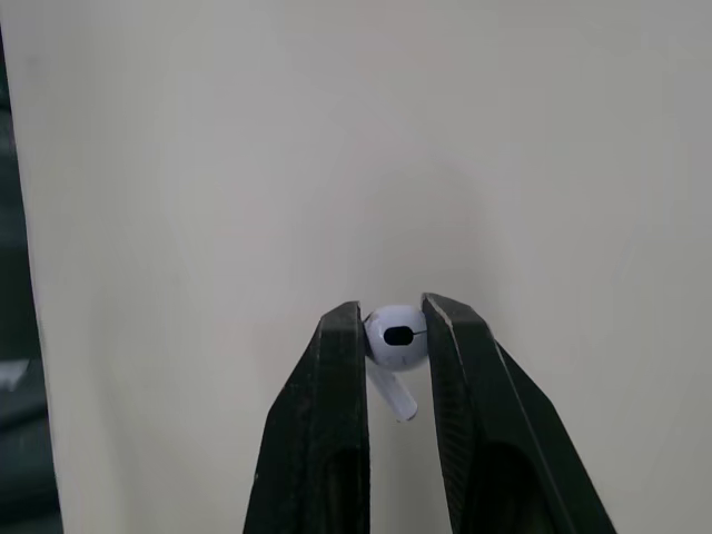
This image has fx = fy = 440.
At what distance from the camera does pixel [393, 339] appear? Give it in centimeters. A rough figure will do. 9 centimetres
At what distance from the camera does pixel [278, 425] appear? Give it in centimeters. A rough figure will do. 7 centimetres
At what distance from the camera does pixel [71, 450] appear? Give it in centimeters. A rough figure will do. 16 centimetres
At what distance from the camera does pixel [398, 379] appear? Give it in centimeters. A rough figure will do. 10 centimetres
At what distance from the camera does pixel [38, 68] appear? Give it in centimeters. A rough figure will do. 16 centimetres
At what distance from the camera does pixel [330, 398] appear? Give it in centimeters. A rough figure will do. 7 centimetres
